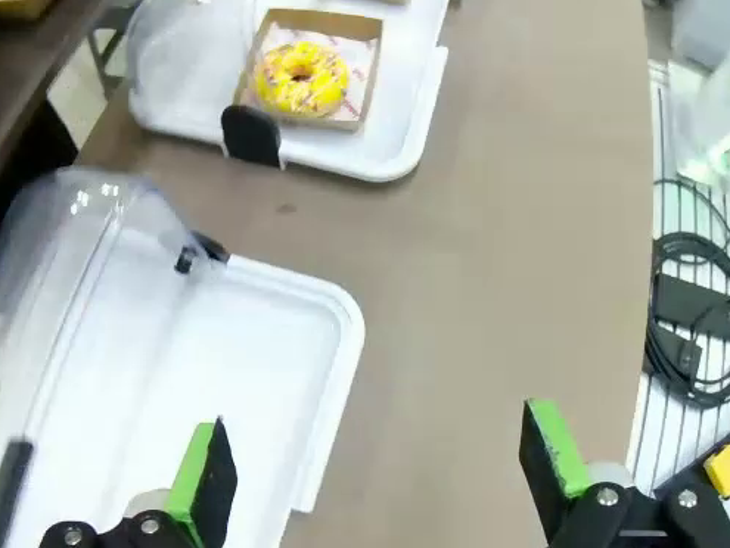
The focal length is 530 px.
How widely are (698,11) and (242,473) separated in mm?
2118

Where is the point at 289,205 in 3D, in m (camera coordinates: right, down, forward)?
(-0.069, -0.063, 0.485)

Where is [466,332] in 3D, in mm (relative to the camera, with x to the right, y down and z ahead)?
(87, 50, 451)

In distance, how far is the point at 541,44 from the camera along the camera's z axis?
0.573 metres

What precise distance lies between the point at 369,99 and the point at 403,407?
0.296 metres

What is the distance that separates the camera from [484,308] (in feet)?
1.504

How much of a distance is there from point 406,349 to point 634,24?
1.785 feet

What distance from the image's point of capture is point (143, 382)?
0.416 m

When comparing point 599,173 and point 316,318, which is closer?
point 316,318

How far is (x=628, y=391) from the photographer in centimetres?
43.7

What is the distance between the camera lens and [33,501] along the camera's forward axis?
37.2cm

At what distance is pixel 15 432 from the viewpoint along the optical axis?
0.220 m

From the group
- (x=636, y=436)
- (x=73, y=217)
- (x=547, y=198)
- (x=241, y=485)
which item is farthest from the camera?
(x=636, y=436)

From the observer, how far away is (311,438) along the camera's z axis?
1.282 ft

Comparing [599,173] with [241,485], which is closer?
[241,485]

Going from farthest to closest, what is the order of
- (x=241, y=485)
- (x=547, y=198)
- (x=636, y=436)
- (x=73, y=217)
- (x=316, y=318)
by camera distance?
(x=636, y=436) > (x=547, y=198) > (x=316, y=318) > (x=241, y=485) > (x=73, y=217)

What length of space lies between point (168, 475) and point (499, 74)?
1.697 feet

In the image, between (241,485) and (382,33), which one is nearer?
(241,485)

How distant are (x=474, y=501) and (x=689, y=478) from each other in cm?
33.3

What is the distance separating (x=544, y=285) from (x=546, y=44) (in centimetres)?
30.7

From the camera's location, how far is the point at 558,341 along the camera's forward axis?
1.481ft

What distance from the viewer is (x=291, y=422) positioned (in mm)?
408

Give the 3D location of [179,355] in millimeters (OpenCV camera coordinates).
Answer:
(-155, 69, 425)
